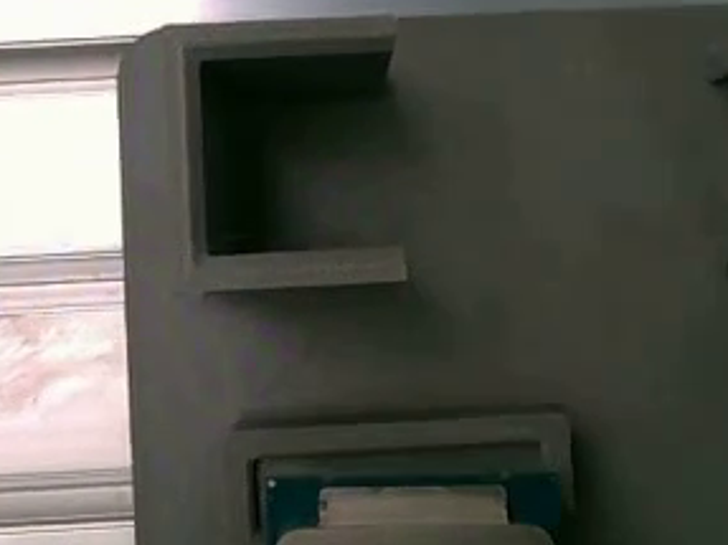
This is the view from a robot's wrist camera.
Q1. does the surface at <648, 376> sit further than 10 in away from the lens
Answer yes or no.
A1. No

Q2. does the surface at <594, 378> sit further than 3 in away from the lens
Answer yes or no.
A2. Yes

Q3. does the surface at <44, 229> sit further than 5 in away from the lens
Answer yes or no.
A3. Yes

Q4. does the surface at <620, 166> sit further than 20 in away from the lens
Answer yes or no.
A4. No

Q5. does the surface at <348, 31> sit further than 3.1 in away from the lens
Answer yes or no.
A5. Yes

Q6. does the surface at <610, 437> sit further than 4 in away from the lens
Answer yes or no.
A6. Yes

